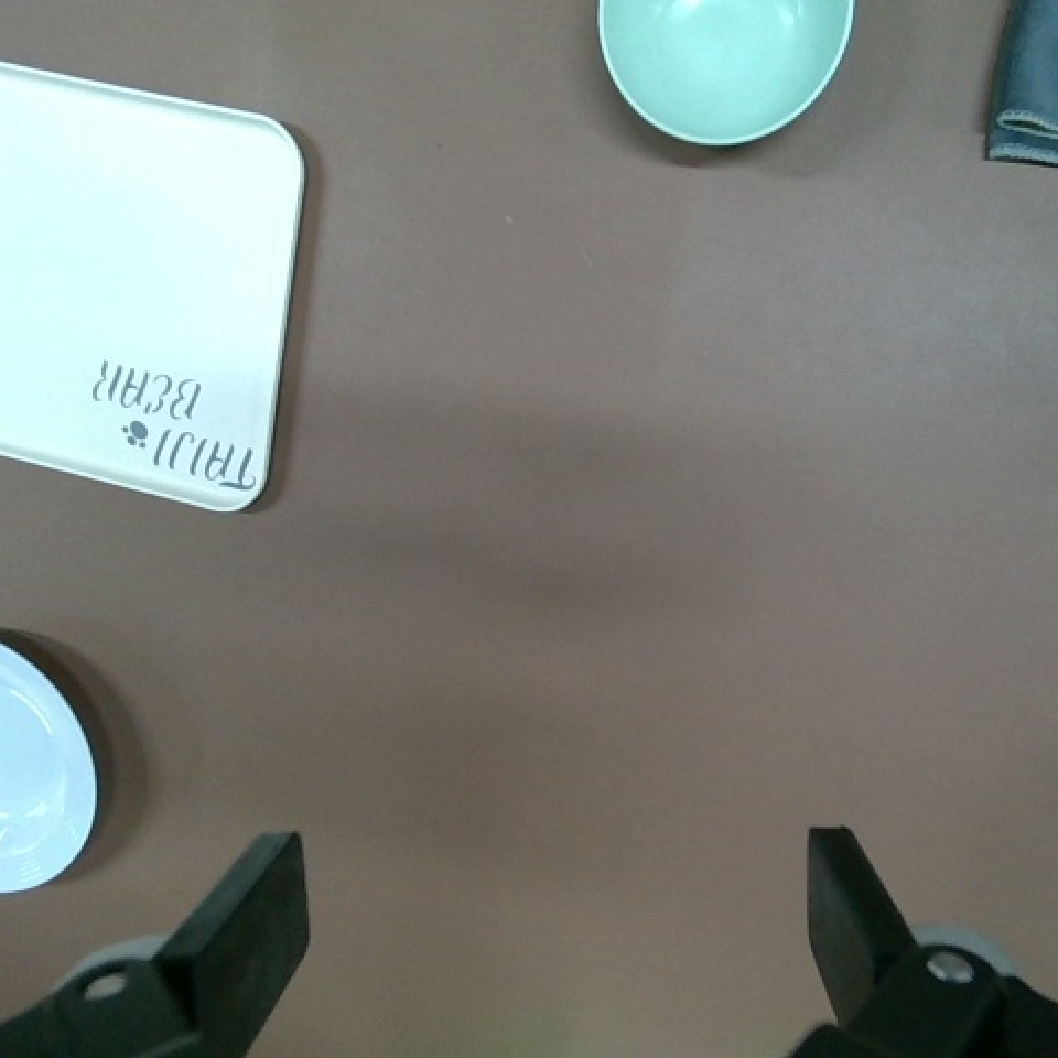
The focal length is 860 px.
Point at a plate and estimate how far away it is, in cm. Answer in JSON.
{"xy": [1, 772], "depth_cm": 67.2}
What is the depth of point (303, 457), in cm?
59.6
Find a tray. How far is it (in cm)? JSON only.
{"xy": [104, 230], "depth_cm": 58.4}
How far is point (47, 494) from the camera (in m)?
0.636
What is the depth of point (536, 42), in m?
0.517
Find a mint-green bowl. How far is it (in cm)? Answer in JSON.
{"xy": [715, 71], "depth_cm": 49.6}
